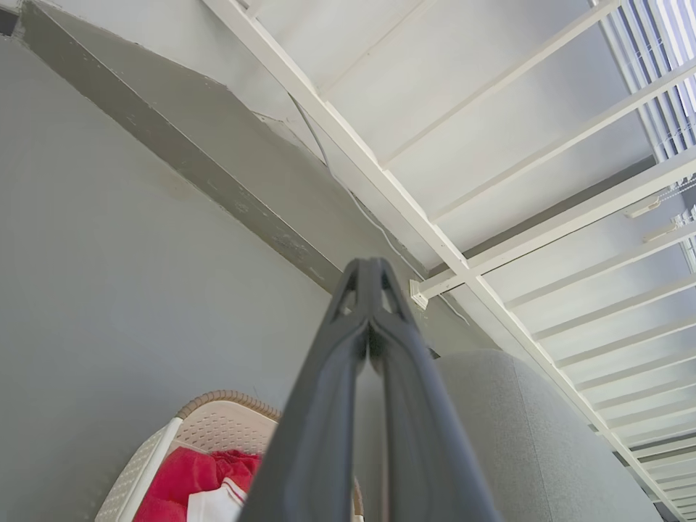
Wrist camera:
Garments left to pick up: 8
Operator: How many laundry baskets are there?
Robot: Just one.
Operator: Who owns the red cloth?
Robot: I can't tell from the photo who owns it.
Operator: From the camera, how far is pixel x=516, y=54 (meters)? Leave out the unit.
Robot: 0.789
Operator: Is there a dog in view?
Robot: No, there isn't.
Operator: How far away does pixel x=313, y=69 sit from the point where this was shot (meters)? Leave out the unit.
Robot: 0.823
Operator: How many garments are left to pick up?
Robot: There are 8 garments left to pick up.
Operator: How far away from the viewer does pixel x=40, y=217 sit (meters)? Leave out the unit.
Robot: 0.443
Operator: Distance from camera to the basket seen at x=217, y=425: does it exceed 0.21 m? Answer yes or no.
Robot: Yes.
